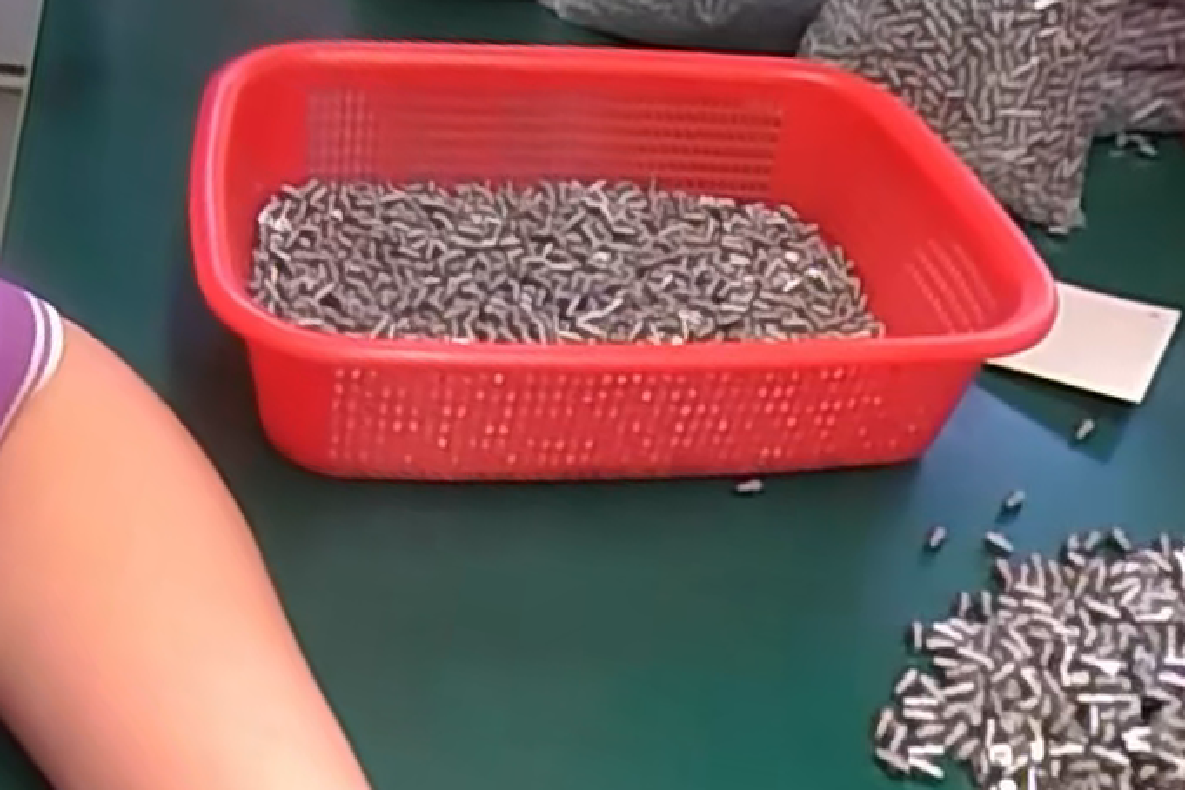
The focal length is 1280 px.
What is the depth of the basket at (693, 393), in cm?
48.6
